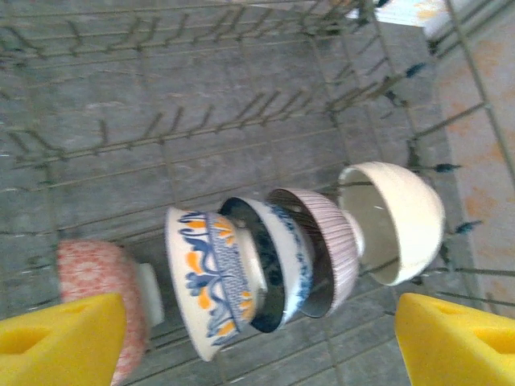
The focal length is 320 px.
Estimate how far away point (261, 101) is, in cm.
39.0
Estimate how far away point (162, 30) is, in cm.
37.5
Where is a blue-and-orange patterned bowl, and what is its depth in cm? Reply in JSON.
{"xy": [215, 295], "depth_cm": 20.4}
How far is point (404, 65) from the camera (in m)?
0.46
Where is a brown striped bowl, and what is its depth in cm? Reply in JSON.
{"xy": [330, 229], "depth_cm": 22.6}
